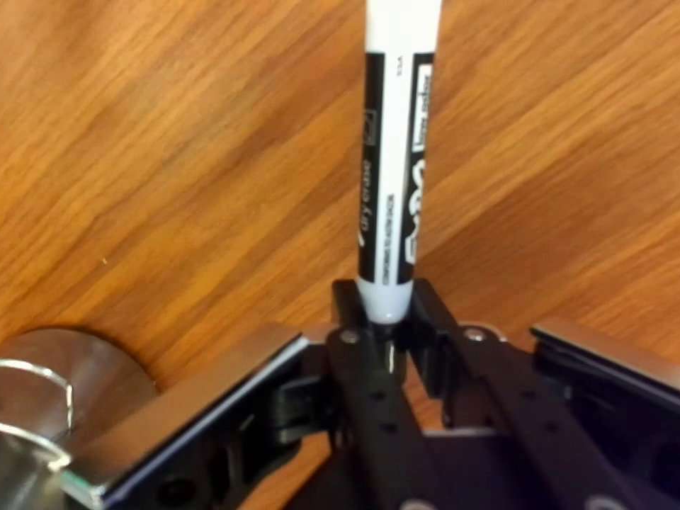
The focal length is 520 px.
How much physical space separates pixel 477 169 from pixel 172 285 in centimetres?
13.4

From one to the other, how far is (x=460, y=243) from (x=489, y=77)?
6.3 centimetres

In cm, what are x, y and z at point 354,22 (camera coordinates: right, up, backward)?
(0.5, 7.9, -17.8)

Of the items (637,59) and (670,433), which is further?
(637,59)

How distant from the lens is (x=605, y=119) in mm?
193

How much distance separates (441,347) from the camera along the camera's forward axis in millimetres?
134

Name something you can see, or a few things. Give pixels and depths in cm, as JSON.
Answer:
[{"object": "pot", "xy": [90, 367], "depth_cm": 21.3}]

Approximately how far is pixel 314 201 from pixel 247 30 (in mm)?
66

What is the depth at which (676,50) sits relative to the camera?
0.603 feet

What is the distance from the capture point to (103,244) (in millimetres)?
213

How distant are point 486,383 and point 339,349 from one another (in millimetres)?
33

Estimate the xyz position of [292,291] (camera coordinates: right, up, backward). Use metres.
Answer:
(-0.020, -0.016, -0.222)

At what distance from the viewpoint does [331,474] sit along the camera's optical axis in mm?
88

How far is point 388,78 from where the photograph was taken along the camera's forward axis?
122 millimetres

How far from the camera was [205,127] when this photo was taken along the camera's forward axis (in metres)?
0.192

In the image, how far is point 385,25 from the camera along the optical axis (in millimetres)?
117
